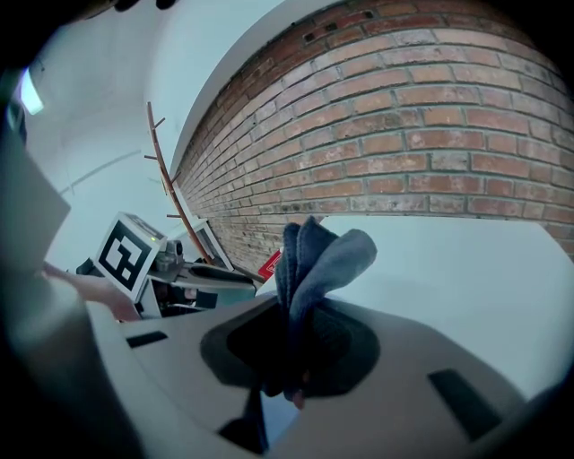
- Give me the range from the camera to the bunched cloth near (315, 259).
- 10.2 centimetres
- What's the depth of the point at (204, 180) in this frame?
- 100.6 centimetres
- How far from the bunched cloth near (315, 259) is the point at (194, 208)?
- 205.1 centimetres
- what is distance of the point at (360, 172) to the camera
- 37.0 centimetres
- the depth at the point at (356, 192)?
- 40.8 centimetres
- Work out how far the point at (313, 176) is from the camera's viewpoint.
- 46.9 centimetres
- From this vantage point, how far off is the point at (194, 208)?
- 161.3 centimetres
